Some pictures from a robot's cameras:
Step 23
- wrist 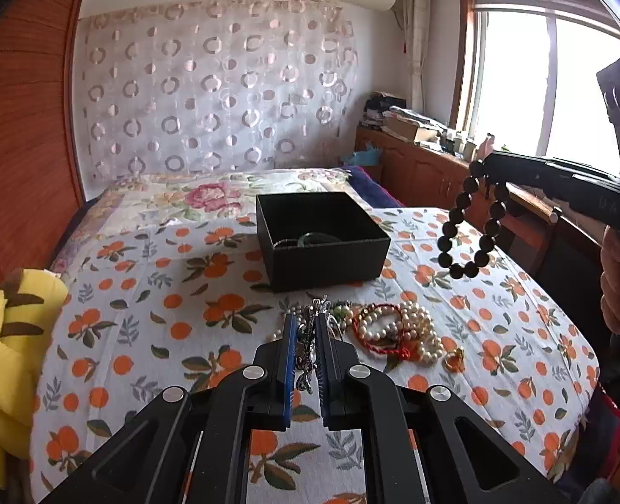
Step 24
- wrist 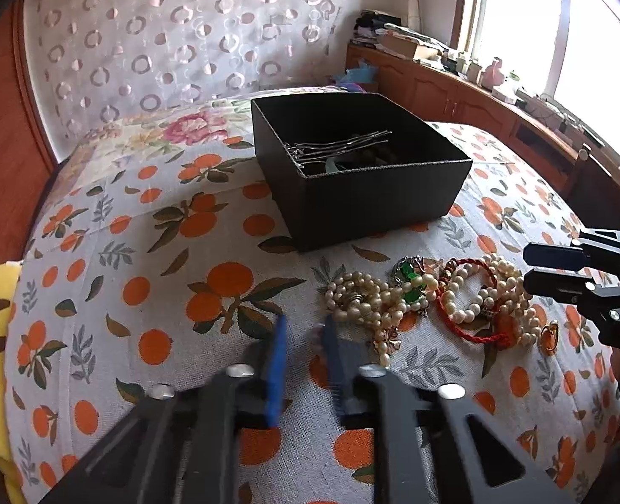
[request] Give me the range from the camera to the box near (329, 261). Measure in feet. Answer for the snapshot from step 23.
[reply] Roughly 0.9 feet from the viewpoint.
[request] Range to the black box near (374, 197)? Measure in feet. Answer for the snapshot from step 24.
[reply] It's about 0.5 feet away.
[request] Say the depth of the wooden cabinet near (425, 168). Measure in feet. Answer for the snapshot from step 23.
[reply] Roughly 5.2 feet from the viewpoint.
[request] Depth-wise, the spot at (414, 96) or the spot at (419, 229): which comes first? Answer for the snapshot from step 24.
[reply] The spot at (419, 229) is closer to the camera.
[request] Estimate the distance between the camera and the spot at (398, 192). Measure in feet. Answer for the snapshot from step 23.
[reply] 6.1 feet or so.
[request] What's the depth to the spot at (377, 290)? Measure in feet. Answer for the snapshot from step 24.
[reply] I'd say 0.5 feet.
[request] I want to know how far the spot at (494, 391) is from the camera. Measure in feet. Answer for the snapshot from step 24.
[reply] The depth is 0.3 feet.
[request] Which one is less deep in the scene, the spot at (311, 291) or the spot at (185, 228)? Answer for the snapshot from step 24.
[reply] The closer one is the spot at (311, 291).
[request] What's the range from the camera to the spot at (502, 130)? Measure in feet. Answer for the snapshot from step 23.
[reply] It's 4.5 feet away.
